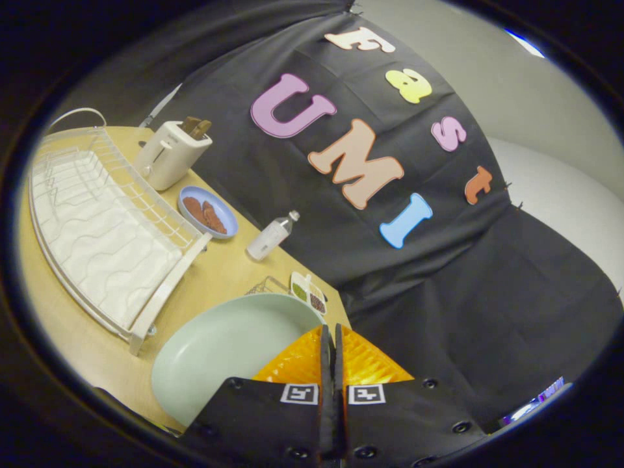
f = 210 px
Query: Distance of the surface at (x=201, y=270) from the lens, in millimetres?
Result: ~392mm.
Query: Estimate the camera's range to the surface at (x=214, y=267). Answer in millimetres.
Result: ~429mm.
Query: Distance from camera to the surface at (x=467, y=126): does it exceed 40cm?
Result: Yes.
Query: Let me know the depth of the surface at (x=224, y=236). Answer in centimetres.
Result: ~50.1cm.
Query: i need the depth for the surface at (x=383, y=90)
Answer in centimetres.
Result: ~69.0cm.
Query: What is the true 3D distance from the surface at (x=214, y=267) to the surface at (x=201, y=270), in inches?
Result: ~1.5in.
